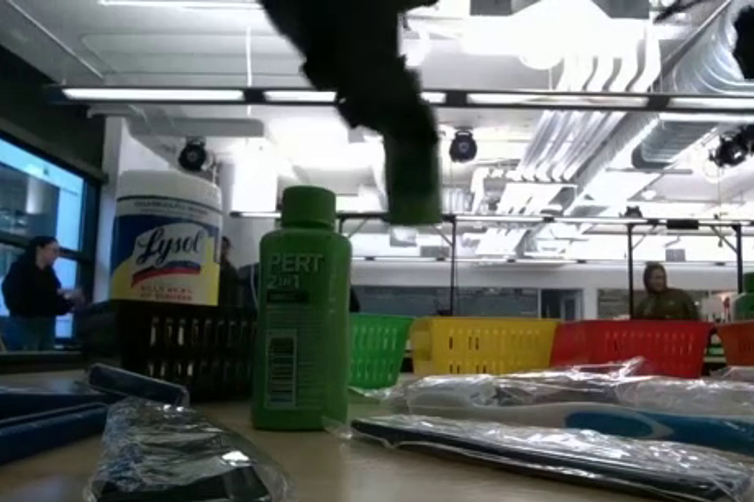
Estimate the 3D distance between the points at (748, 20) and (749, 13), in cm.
0.7
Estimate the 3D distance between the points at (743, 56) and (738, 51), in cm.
0.7
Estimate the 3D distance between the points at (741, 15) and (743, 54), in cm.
3.6
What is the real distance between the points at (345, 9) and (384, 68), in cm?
3.9
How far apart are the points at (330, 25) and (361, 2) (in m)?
0.022
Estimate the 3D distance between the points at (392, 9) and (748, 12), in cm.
28.9
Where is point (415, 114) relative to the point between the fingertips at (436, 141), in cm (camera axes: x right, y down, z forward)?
-1.3, -1.2, -1.8
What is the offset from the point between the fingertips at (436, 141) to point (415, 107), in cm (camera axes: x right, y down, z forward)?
-1.3, -1.6, -1.9
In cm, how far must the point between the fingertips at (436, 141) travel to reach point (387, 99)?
4.2
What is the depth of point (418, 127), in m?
0.328
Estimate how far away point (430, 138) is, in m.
0.331
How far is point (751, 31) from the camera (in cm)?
42.1
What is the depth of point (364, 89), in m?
0.319
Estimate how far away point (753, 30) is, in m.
0.420
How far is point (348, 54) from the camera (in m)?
0.310
